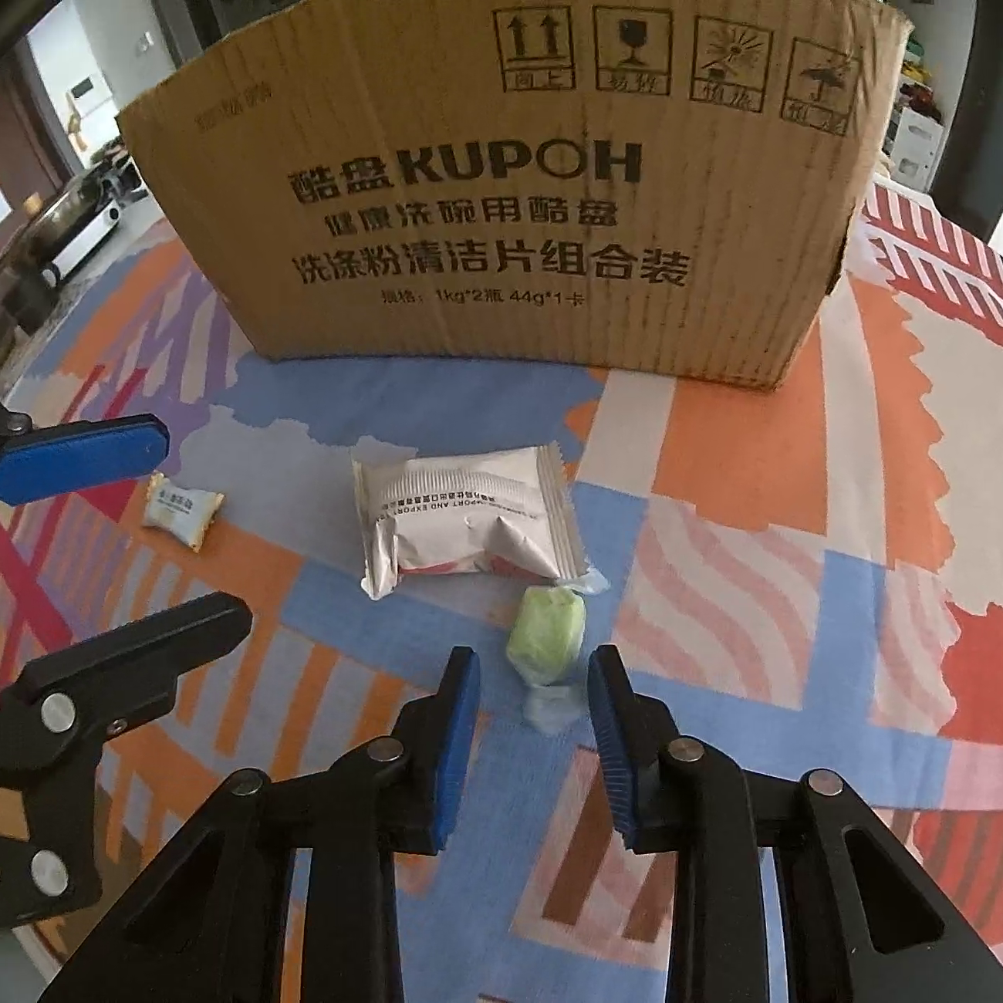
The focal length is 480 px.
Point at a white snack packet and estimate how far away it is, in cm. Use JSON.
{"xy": [471, 519], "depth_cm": 12.3}
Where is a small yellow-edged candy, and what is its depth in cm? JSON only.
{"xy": [181, 510], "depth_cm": 15.6}
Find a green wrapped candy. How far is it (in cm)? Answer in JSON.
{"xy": [546, 630], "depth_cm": 12.2}
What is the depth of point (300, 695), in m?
0.131
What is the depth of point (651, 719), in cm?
8.9
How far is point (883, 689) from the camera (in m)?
0.114
